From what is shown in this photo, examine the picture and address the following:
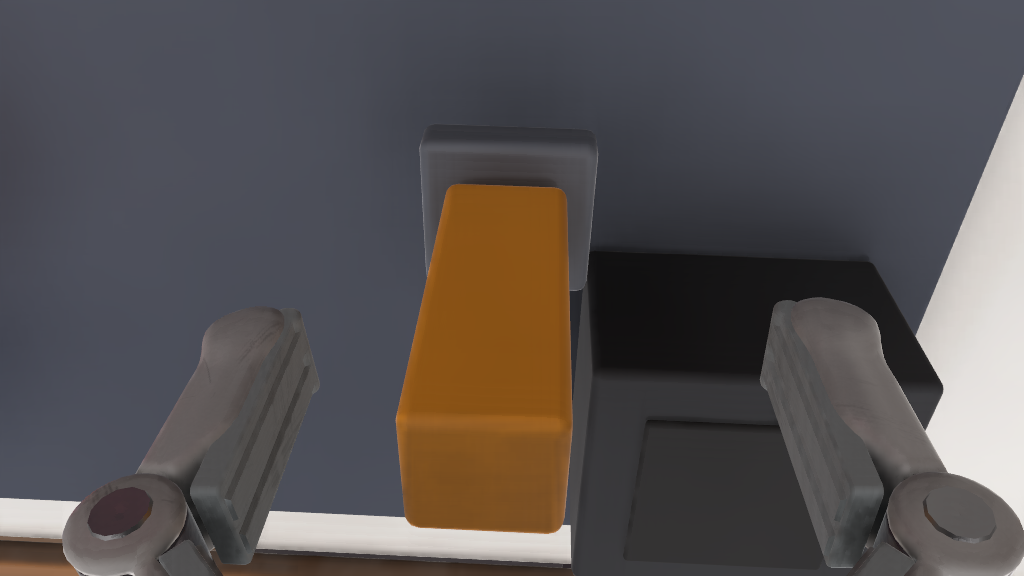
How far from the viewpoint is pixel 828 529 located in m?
0.093

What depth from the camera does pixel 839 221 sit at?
177 millimetres

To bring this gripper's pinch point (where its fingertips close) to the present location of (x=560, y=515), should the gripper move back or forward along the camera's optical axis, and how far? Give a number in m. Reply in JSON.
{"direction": "back", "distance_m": 0.023}

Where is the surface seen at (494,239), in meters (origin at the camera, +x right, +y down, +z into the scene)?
(-0.003, -0.007, 0.117)

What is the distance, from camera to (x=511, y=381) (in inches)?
3.65

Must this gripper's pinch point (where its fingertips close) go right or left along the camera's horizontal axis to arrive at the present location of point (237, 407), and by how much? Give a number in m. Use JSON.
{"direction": "left", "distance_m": 0.038}

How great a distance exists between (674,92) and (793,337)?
0.071m

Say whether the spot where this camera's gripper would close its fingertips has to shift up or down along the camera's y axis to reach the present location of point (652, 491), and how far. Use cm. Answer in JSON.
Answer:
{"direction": "down", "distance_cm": 3.4}

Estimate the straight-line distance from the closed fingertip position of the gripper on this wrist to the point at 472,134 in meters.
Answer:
0.038

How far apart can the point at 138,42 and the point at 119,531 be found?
0.110 meters

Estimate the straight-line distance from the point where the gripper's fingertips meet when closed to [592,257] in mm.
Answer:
64

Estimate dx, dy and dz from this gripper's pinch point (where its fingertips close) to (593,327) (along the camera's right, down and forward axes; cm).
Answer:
(1.3, 0.0, 4.1)

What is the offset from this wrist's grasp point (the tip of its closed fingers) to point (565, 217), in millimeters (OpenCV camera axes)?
(5, -19, 4)

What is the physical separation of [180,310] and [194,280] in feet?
0.036

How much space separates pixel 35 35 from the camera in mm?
159

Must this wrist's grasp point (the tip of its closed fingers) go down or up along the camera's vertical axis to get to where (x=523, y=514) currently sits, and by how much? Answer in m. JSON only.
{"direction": "down", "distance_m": 0.019}

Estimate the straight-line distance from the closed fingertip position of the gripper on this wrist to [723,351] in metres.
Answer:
0.051

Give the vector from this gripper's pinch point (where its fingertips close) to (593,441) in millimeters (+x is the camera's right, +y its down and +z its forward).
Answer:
(13, 22, 40)

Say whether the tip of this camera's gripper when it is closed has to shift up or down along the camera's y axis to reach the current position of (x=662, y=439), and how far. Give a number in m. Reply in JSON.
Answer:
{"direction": "down", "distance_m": 0.021}

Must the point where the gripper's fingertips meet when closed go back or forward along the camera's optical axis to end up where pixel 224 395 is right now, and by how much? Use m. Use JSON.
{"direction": "back", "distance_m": 0.018}
